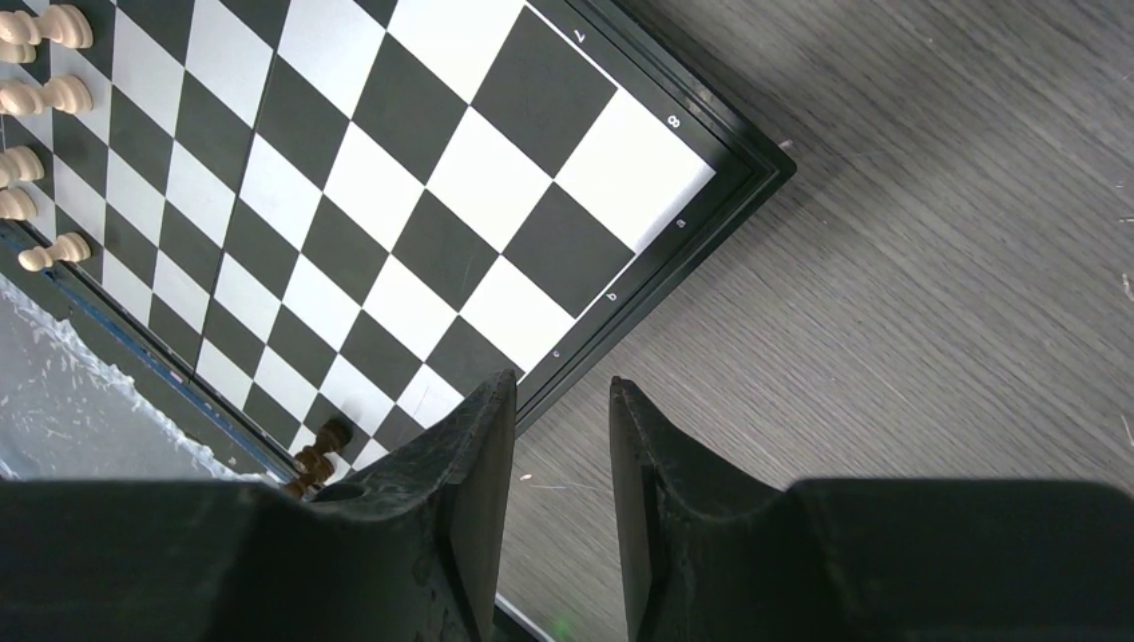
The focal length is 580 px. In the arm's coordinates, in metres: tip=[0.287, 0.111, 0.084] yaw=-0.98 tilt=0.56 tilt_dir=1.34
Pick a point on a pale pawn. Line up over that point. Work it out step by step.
Pale pawn: at (56, 90)
Where the gripper would land: (625, 303)
Gap right in the picture ≈ -0.262 m
Gap up in the picture ≈ 0.056 m
Picture right, in the arm's axes = (cos(yaw), sin(yaw)) = (cos(-0.98), sin(-0.98)) = (0.557, -0.830)
Picture up, in the arm's axes = (-sin(yaw), cos(yaw)) = (0.830, 0.557)
Move = gap right × picture right + gap up × picture up = -0.262 × (0.557, -0.830) + 0.056 × (0.830, 0.557) = (-0.099, 0.249) m
New position = tip + move = (0.287, 0.111) + (-0.099, 0.249) = (0.188, 0.360) m
Length of the move = √((-0.099)² + 0.249²) = 0.268 m
Lined up already (within 0.02 m)? 0.268 ≥ 0.02, so no
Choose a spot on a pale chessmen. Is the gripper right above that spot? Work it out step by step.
Pale chessmen: at (68, 248)
Where the gripper would land: (625, 303)
Gap right in the picture ≈ -0.315 m
Gap up in the picture ≈ -0.025 m (measured in the arm's xy plane; from this camera angle, the point appears above the landing spot)
Picture right, in the arm's axes = (cos(yaw), sin(yaw)) = (cos(-0.98), sin(-0.98)) = (0.557, -0.830)
Picture up, in the arm's axes = (-sin(yaw), cos(yaw)) = (0.830, 0.557)
Move = gap right × picture right + gap up × picture up = -0.315 × (0.557, -0.830) + (-0.025) × (0.830, 0.557) = (-0.196, 0.248) m
New position = tip + move = (0.287, 0.111) + (-0.196, 0.248) = (0.091, 0.359) m
Length of the move = √((-0.196)² + 0.248²) = 0.316 m
Lined up (within 0.02 m)? 0.316 ≥ 0.02, so no
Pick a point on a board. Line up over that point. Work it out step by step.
Board: at (388, 190)
Where the gripper would land: (625, 303)
Gap right in the picture ≈ -0.093 m
Gap up in the picture ≈ 0.029 m
Picture right, in the arm's axes = (cos(yaw), sin(yaw)) = (cos(-0.98), sin(-0.98)) = (0.557, -0.830)
Picture up, in the arm's axes = (-sin(yaw), cos(yaw)) = (0.830, 0.557)
Move = gap right × picture right + gap up × picture up = -0.093 × (0.557, -0.830) + 0.029 × (0.830, 0.557) = (-0.028, 0.093) m
New position = tip + move = (0.287, 0.111) + (-0.028, 0.093) = (0.259, 0.204) m
Length of the move = √((-0.028)² + 0.093²) = 0.097 m
Lined up already (within 0.02 m)? 0.097 ≥ 0.02, so no
